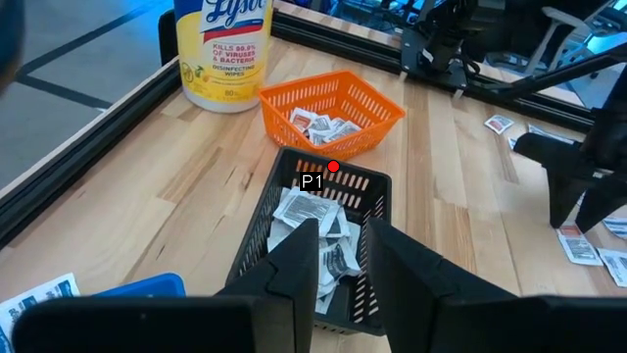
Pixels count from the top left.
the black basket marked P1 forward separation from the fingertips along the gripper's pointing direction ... 206mm
